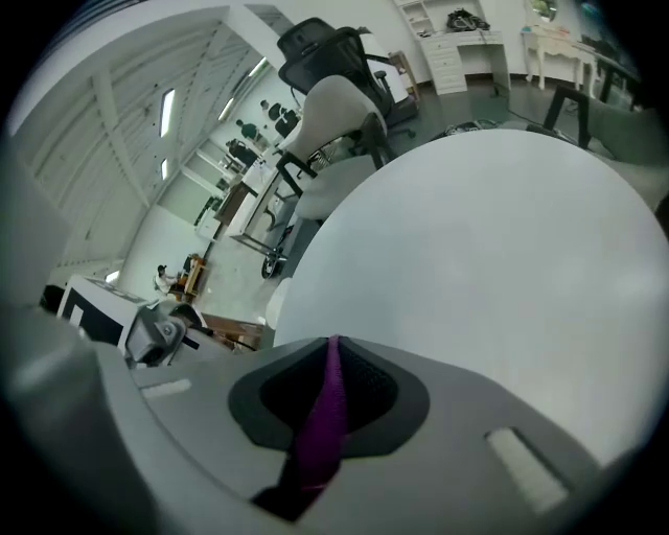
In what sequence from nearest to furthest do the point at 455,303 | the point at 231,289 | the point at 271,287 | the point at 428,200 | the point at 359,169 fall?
1. the point at 455,303
2. the point at 428,200
3. the point at 359,169
4. the point at 271,287
5. the point at 231,289

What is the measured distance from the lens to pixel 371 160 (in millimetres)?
578

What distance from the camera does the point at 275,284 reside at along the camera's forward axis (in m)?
1.686

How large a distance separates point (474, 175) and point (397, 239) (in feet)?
0.344

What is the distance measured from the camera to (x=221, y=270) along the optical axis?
9.557ft

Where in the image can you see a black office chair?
(319, 46)

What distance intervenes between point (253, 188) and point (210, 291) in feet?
9.663

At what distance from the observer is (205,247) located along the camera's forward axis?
13.514ft

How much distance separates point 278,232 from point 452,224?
1.370 m

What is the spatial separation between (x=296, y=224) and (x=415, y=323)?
170.8 cm

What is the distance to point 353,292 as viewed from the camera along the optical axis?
0.155 meters

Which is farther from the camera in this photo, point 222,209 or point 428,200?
point 222,209

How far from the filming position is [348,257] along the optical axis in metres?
0.170

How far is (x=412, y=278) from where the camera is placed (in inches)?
4.98

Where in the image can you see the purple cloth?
(322, 417)

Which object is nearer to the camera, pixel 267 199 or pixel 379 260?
pixel 379 260

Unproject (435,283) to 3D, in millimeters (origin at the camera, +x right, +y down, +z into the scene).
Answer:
(79, 17, 114)

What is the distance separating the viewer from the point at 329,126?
0.588 m

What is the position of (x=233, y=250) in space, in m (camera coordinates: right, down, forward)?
(-2.083, -0.246, 2.906)
